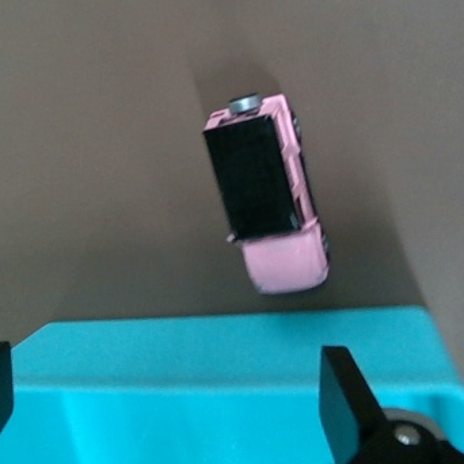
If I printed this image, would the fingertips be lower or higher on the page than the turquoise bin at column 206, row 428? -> Higher.
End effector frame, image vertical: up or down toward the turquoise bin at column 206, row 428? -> Down.
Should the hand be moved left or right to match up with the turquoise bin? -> Right.
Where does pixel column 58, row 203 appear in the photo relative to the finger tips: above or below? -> Above.
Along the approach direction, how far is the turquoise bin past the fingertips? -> 17.2 centimeters.
